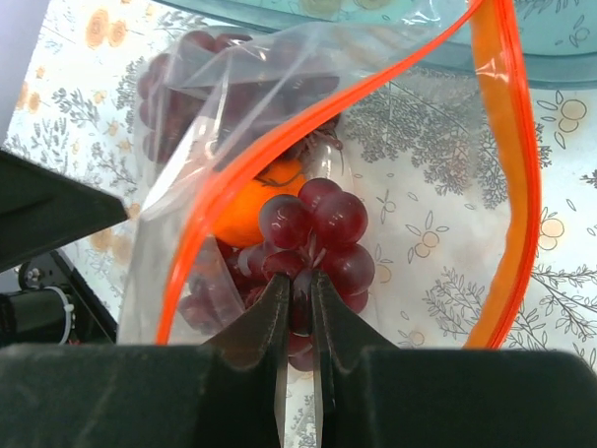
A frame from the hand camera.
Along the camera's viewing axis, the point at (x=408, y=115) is 0.235m out.
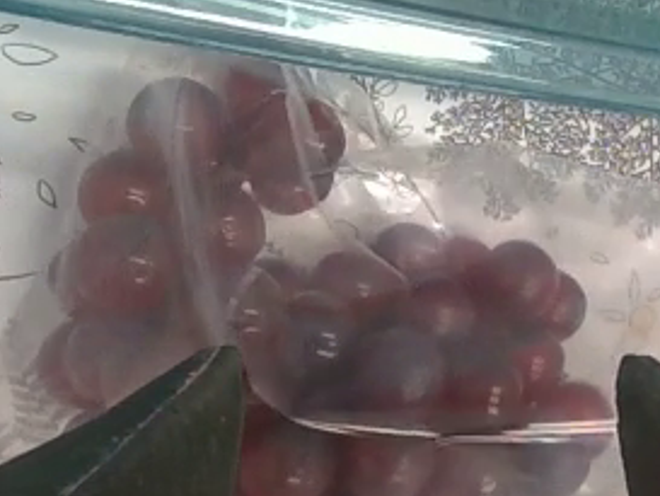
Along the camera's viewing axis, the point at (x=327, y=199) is 0.248m out.
